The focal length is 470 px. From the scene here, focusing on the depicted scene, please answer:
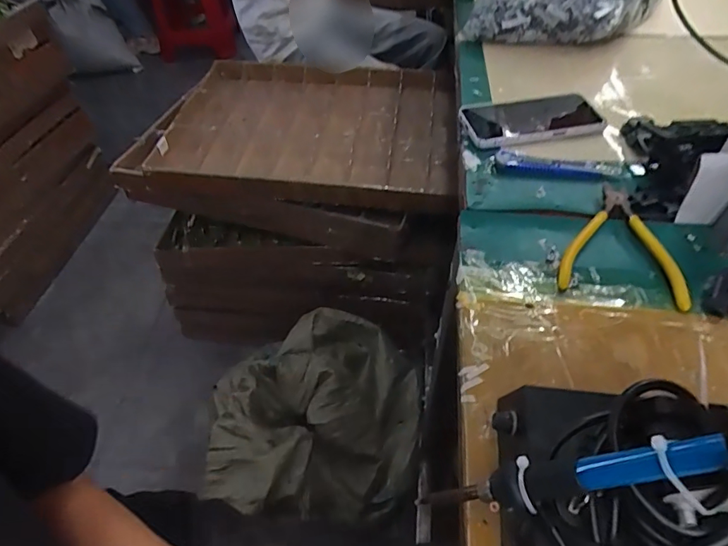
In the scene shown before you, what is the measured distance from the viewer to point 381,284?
40.57 inches

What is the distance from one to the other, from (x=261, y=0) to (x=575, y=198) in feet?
3.18

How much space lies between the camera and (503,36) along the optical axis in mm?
701

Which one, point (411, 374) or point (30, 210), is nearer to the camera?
point (411, 374)

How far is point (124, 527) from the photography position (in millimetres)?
275

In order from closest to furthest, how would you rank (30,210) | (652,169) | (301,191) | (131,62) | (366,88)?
1. (652,169)
2. (301,191)
3. (366,88)
4. (30,210)
5. (131,62)

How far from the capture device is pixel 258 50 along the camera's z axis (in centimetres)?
128.8

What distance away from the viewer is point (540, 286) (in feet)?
1.38

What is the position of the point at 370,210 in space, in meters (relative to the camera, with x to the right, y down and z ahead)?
(0.012, -0.121, 0.894)

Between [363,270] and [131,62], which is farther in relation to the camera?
[131,62]

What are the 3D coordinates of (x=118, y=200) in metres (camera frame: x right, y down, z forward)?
(-0.833, -0.245, 1.578)

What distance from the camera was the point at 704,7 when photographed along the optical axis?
3.246ft

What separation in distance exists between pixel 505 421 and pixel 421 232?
0.63 meters

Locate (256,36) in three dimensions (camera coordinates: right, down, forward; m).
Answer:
(-0.288, -0.630, 1.242)

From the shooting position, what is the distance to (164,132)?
1.00 m

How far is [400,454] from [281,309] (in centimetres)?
47.9

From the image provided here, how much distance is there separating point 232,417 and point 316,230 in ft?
1.27

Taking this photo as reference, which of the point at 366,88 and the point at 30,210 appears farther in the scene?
the point at 30,210

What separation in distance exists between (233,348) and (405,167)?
71.3 centimetres

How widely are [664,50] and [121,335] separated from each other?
4.767 ft

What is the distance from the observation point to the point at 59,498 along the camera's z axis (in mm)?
283

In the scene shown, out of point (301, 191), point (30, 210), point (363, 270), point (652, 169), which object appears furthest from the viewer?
point (30, 210)

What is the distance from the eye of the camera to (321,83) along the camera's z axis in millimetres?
1185
